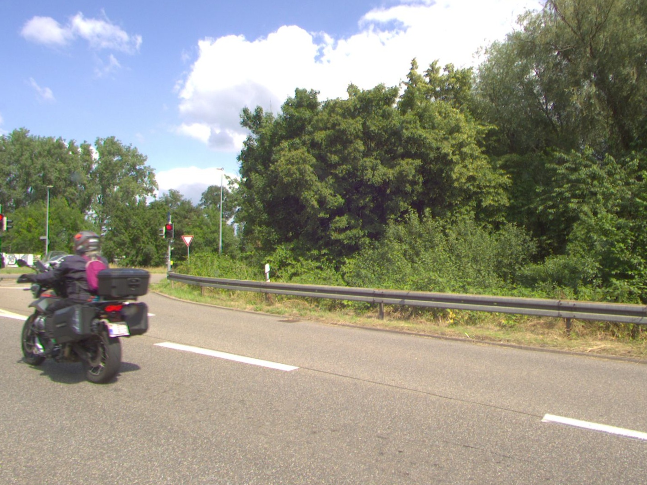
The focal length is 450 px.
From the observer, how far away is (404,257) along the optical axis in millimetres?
18383

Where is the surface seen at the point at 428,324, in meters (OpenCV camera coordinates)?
(2.33, 1.73, 9.84)

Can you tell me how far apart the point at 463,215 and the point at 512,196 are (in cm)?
282

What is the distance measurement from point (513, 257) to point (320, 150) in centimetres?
1206

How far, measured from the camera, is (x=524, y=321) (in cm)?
922

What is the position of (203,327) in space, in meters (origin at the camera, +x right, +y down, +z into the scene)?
(-2.43, 1.68, 9.43)

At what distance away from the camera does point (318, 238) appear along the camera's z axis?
89.8ft

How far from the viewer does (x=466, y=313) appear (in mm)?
9796

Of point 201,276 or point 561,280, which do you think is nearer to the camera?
point 561,280

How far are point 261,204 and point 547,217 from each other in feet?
52.1

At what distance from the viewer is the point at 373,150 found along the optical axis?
25.0 m

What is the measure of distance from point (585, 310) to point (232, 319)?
748 cm

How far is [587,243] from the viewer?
43.4 ft

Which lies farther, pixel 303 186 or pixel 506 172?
pixel 506 172

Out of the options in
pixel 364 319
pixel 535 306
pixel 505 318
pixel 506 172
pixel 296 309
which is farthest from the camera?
pixel 506 172

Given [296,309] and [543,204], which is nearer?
[296,309]

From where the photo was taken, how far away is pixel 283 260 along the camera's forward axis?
22.3 meters

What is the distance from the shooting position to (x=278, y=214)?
2716 cm

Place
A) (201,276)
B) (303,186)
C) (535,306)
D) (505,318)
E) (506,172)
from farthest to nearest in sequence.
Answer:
(506,172) → (303,186) → (201,276) → (505,318) → (535,306)

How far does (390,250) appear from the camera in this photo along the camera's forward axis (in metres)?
18.5

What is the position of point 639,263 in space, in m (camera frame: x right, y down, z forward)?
(7.30, 0.47, 9.92)

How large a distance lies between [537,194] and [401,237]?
9895 mm

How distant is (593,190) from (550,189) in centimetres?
398
